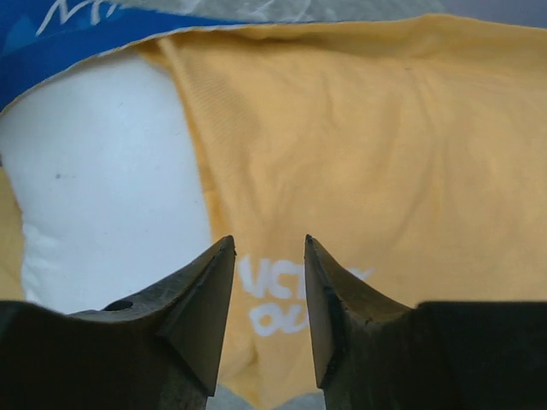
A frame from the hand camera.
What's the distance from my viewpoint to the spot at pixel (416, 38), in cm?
25.9 centimetres
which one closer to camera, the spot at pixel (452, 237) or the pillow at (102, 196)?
The pillow at (102, 196)
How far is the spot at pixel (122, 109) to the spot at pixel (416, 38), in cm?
22.4 centimetres
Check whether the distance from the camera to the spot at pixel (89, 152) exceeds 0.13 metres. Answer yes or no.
Yes
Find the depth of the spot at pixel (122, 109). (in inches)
8.6 inches
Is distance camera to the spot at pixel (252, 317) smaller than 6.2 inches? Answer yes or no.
No
